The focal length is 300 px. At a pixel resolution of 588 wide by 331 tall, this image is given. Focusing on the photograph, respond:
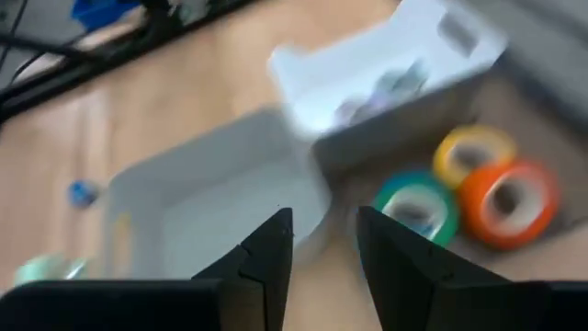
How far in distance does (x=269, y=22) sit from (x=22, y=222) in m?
0.471

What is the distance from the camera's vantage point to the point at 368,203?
0.974ft

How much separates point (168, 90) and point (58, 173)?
0.203 metres

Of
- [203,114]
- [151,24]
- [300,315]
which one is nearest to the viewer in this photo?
[300,315]

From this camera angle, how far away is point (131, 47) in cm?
53.1

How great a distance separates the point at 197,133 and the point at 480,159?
13.27 inches

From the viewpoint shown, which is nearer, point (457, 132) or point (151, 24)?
point (457, 132)

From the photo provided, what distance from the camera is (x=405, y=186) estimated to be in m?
0.240

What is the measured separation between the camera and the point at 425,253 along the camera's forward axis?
0.068m

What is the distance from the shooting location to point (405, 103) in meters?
0.251

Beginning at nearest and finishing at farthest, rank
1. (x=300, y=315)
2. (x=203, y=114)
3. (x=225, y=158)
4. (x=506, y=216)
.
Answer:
(x=506, y=216) < (x=300, y=315) < (x=225, y=158) < (x=203, y=114)

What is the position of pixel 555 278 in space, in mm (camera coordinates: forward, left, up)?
(227, -202, -87)

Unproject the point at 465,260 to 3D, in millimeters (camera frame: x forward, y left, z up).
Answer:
(65, -38, -21)

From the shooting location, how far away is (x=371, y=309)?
24.8cm

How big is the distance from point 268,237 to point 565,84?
385mm

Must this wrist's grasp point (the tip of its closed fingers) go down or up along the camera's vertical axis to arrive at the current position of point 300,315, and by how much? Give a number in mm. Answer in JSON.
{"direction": "down", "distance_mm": 113}

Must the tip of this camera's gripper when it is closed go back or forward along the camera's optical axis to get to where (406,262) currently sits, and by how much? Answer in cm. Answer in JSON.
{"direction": "back", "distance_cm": 4.2}

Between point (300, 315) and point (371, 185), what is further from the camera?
point (371, 185)

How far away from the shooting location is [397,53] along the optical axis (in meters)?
0.371

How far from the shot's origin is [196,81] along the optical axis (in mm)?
468

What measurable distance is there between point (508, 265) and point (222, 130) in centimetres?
27.3

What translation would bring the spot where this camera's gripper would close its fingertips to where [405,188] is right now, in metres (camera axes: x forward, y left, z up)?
(0.130, -0.079, 0.000)

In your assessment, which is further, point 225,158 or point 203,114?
point 203,114

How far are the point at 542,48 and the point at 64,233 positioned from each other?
2.053ft

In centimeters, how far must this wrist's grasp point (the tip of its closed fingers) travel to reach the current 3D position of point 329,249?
18.5

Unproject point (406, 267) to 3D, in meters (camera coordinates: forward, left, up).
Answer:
(0.067, -0.025, -0.023)

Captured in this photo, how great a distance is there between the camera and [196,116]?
16.76 inches
